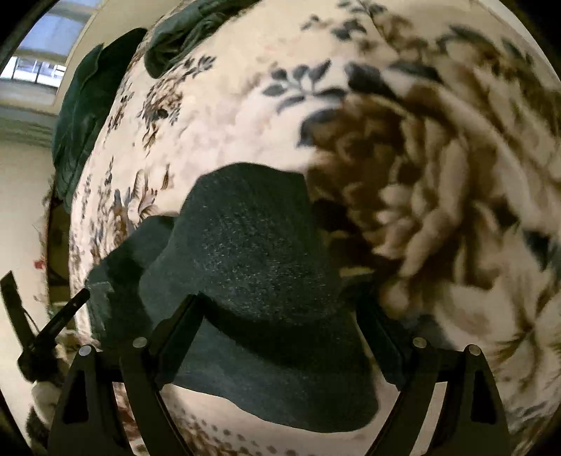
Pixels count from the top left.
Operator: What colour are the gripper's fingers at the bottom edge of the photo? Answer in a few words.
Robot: Black
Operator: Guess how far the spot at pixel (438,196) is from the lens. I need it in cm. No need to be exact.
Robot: I'd say 10 cm.
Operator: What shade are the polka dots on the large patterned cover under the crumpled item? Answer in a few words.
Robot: No polka dots; it's floral
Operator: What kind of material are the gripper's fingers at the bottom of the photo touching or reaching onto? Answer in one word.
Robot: Fabric
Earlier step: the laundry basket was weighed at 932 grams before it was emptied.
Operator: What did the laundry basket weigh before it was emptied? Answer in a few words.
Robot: 932 grams
